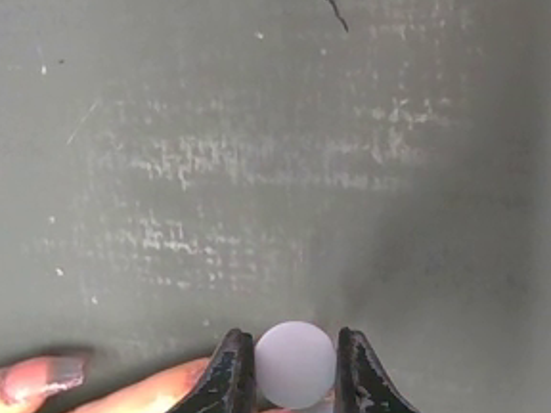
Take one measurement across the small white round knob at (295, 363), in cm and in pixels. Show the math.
Physical size ~ 1.6 cm
Opposite edges: (295, 322), (295, 408)
Size in the image = 408 - 322 = 86 px
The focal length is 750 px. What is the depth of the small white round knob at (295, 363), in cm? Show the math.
Distance = focal length * physical size / size in the image = 750 * 1.6 / 86 = 14.0 cm
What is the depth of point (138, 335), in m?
0.20
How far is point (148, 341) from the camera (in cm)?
19.7
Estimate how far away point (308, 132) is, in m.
0.17
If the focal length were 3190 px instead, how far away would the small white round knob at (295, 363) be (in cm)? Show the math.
Distance = focal length * physical size / size in the image = 3190 * 1.6 / 86 = 59.3 cm
